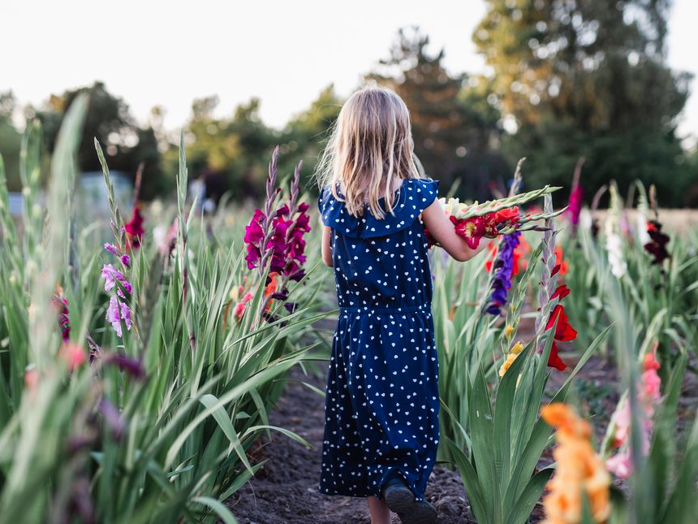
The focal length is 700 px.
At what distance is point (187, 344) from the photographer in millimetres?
1926

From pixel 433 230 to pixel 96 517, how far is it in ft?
4.90

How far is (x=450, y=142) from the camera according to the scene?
3129 cm

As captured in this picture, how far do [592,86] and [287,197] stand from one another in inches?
1067

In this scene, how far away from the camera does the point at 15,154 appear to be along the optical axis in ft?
75.7

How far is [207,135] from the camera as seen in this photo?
4231 cm

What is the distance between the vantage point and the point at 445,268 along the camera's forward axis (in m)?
3.96

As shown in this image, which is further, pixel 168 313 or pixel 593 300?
pixel 593 300

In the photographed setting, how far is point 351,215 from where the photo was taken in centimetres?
239

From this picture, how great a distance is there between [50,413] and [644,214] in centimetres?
389

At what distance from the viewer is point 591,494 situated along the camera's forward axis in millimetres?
1071

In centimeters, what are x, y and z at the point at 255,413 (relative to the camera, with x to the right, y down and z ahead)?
(-29, 47, 218)

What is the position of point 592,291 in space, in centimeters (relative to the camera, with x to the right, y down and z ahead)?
(170, 20, 474)

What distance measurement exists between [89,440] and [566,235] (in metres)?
5.10

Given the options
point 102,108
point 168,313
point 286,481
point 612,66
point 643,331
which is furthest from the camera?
point 102,108

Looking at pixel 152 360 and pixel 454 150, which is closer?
pixel 152 360

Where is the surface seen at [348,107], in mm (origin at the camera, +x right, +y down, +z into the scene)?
(1, -533, 2441)

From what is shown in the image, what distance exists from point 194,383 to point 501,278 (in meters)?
1.47

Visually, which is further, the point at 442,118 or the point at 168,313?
the point at 442,118

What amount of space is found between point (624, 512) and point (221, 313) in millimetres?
1310

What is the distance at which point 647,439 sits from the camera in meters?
1.26

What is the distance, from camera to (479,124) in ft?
110

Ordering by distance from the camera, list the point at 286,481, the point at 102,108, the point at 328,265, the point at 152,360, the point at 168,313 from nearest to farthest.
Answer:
the point at 152,360
the point at 168,313
the point at 328,265
the point at 286,481
the point at 102,108
